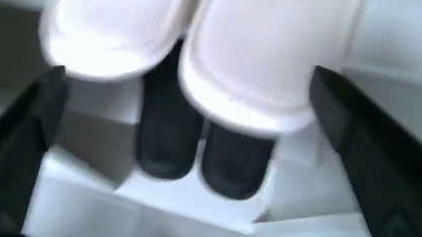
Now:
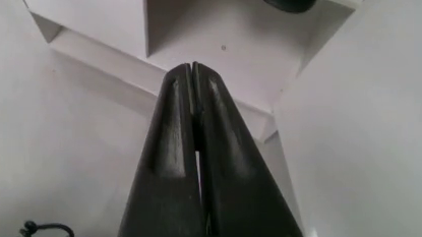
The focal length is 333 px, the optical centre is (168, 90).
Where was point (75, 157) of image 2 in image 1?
out of view
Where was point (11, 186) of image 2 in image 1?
out of view
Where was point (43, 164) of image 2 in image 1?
out of view
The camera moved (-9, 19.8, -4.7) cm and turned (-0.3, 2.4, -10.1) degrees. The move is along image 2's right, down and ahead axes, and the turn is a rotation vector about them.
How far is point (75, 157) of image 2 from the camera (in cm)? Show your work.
Match in image 1: out of view, so can't triangulate
Depth by eye: about 68.4 cm
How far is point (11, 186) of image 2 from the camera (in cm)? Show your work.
Match in image 1: out of view, so can't triangulate
Depth by eye: about 67.2 cm
